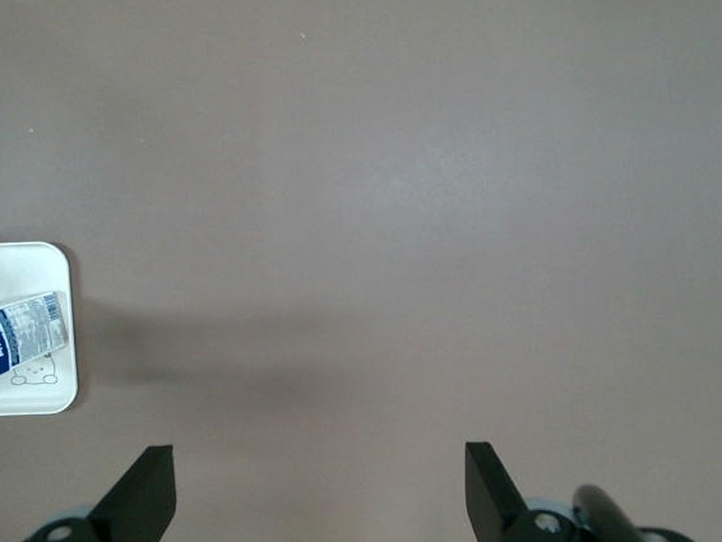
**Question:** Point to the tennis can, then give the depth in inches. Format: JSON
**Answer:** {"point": null, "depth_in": null}

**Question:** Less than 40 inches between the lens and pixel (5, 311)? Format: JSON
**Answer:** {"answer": true}

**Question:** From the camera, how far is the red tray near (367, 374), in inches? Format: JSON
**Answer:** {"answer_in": null}

